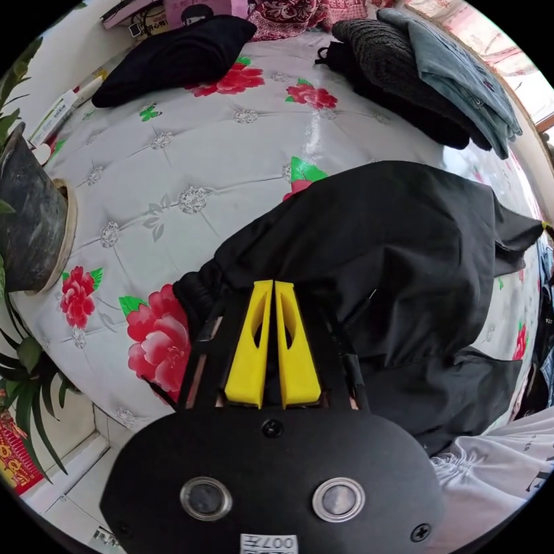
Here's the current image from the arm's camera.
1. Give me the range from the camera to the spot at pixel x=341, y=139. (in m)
0.216 metres or so.
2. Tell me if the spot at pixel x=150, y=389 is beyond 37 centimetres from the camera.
No.
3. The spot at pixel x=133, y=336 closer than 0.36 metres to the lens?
Yes.
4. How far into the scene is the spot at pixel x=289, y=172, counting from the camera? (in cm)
Depth: 20.2 centimetres.
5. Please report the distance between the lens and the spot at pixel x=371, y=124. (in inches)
The camera is 9.0 inches from the spot at pixel x=371, y=124.
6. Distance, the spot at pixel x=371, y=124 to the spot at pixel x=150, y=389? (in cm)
Estimated: 49.1 centimetres.
